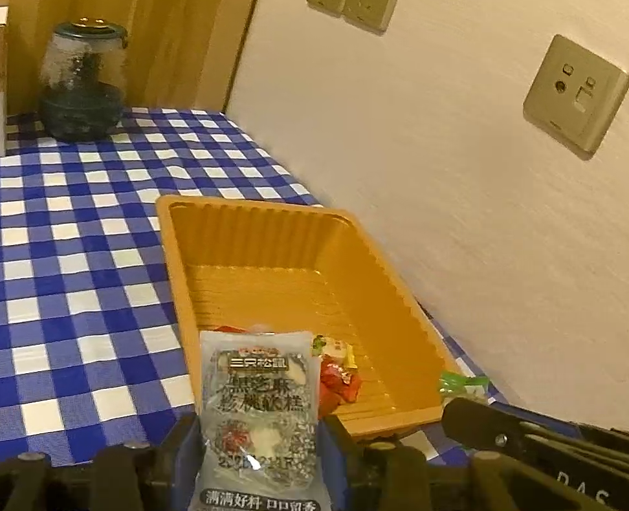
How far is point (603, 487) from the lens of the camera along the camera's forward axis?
0.10 metres

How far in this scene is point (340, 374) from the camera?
1.267 feet

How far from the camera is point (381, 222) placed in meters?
0.59

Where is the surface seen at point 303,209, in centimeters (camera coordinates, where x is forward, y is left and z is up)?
(49.9, 1.1, 4.7)

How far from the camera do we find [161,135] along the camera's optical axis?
691mm

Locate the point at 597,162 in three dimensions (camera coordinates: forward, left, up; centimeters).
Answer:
(36.8, -25.1, 8.7)

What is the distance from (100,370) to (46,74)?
1.447ft

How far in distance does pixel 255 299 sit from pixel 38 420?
233mm

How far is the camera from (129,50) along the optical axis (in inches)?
26.48

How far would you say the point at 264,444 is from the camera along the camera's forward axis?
137 millimetres

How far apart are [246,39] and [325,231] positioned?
0.46 m

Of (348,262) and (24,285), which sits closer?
(24,285)

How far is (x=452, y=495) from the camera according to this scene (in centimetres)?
8.9

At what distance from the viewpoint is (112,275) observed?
419mm

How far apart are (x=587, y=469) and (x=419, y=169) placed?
45.2cm

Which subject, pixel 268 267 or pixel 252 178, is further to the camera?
pixel 252 178

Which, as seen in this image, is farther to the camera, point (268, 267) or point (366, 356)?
point (268, 267)
